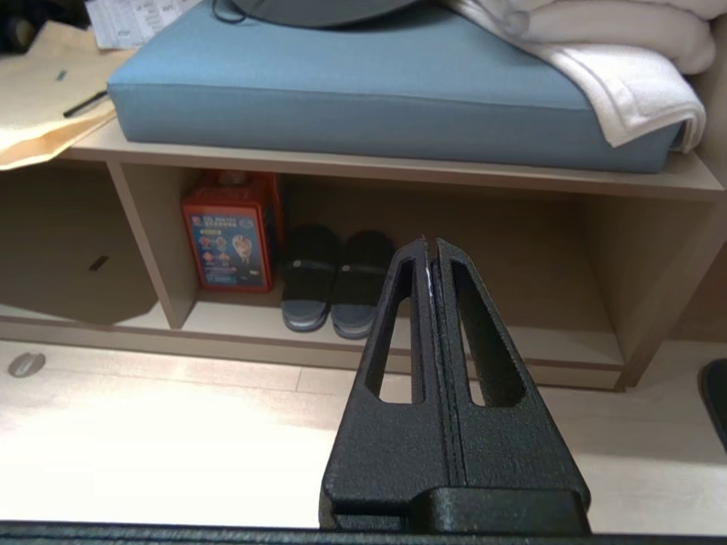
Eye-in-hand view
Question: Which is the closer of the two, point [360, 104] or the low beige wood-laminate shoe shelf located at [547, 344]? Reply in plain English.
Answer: Point [360, 104].

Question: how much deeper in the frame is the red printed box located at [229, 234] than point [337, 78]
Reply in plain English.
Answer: 10.2 inches farther.

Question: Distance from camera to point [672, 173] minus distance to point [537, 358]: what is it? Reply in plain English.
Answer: Estimated -8.6 inches.

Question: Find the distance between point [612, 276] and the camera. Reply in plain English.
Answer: 35.4 inches, roughly.

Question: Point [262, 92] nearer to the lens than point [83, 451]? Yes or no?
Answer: yes

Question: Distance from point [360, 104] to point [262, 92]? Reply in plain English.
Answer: Around 4.8 inches.

